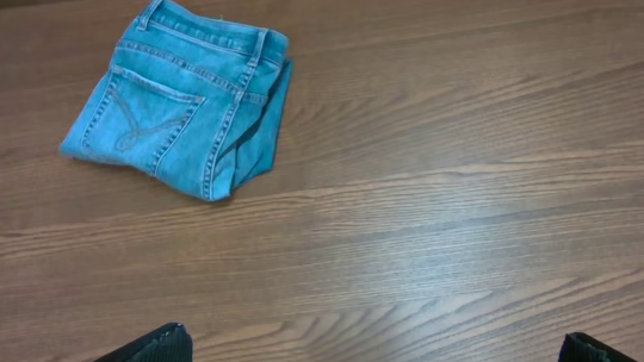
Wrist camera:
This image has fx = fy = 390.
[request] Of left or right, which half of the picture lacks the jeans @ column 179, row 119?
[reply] right
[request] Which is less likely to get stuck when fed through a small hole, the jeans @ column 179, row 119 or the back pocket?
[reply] the back pocket
